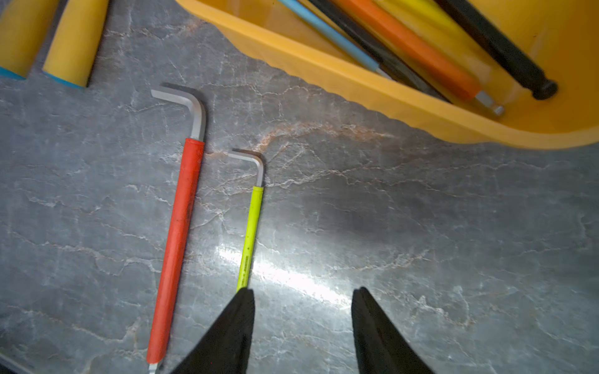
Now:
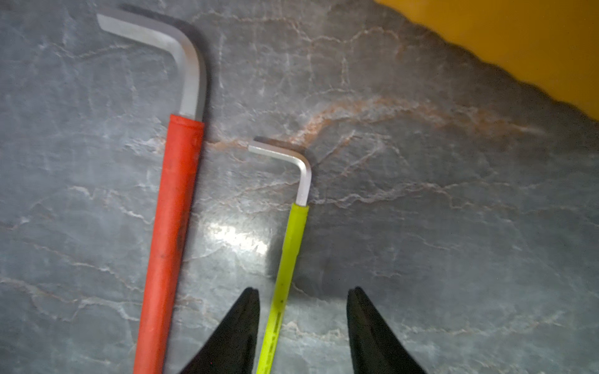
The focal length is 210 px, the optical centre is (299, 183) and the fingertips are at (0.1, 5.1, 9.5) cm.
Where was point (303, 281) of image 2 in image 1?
[263, 238]
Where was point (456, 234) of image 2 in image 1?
[353, 201]
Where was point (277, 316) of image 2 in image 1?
[246, 259]
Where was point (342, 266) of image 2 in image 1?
[286, 226]
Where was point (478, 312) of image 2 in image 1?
[374, 253]
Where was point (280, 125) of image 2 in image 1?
[246, 141]
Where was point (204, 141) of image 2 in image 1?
[204, 153]
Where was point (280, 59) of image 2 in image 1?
[245, 105]
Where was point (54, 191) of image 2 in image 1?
[117, 188]
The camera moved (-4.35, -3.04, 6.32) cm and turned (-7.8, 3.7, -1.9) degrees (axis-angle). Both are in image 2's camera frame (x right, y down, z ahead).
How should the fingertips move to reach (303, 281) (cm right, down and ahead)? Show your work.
Same point in image 1: (263, 238)
Lens distortion: small
With the camera's turn undone = (263, 238) rotated by (7.8, -3.7, 1.9) degrees = (249, 207)
Disparity in y = 207 - 281 = -74 px
Pixels from centre = 207 - 183 = 24 px
Depth = (focal length × move down - pixels from centre × move ahead) / disparity = (210 × (-3.04) - 24 × 6.32) / (-74) = (-638.4 - 151.68) / (-74) = -790.08 / (-74) = 10.7 cm
Right of the camera ≈ 0.2 cm
Down from the camera ≈ 4.7 cm
Offset = (right, down, depth) - fingertips = (0.2, 4.7, 10.7) - (0.1, 5.1, 9.5) = (0.1, -0.4, 1.2) cm
Is that point where the fingertips would close? maybe
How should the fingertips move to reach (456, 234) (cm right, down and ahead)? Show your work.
Same point in image 1: (353, 201)
Lens distortion: small
With the camera's turn undone = (353, 201) rotated by (7.8, -3.7, 1.9) degrees = (338, 174)
Disparity in x = 338 - 456 = -118 px
Pixels from centre = 338 - 299 = 39 px
Depth = (focal length × move right - pixels from centre × move ahead) / disparity = (210 × (-4.35) - 39 × 6.32) / (-118) = (-913.5 - 246.48) / (-118) = -1159.98 / (-118) = 9.8 cm
Right of the camera = (x - centre x) × depth / focal length = (456 - 299) × 9.8 / 210 = 7.3 cm
Down from the camera = (y - centre y) × depth / focal length = (234 - 183) × 9.8 / 210 = 2.4 cm
Offset = (right, down, depth) - fingertips = (7.3, 2.4, 9.8) - (0.1, 5.1, 9.5) = (7.2, -2.7, 0.3) cm
Is that point where the fingertips would close? no
